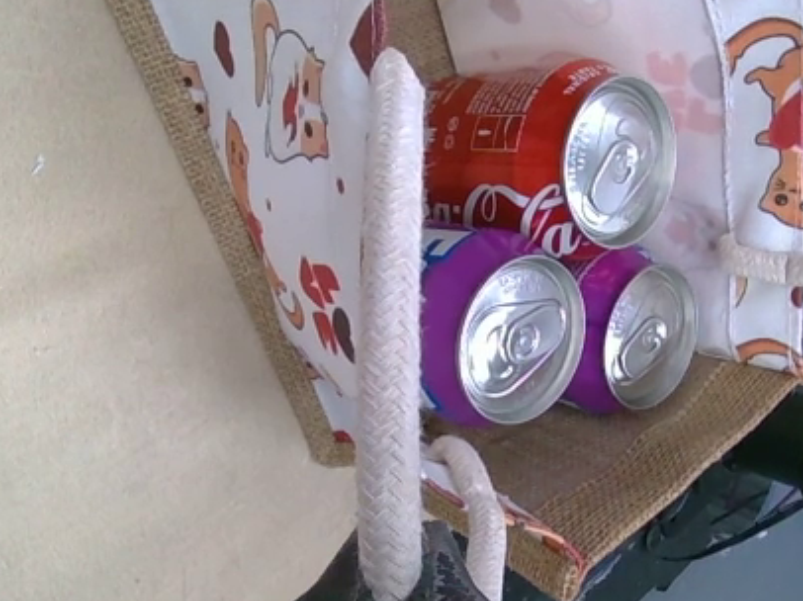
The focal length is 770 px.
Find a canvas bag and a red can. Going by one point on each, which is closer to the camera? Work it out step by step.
Canvas bag: pixel (254, 26), depth ≈ 20.5 cm
Red can: pixel (558, 155), depth ≈ 23.3 cm
Comparison: 20.5 < 23.3
Closer to the camera: canvas bag
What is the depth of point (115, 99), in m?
0.256
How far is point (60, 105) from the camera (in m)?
0.246
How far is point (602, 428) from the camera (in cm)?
28.8
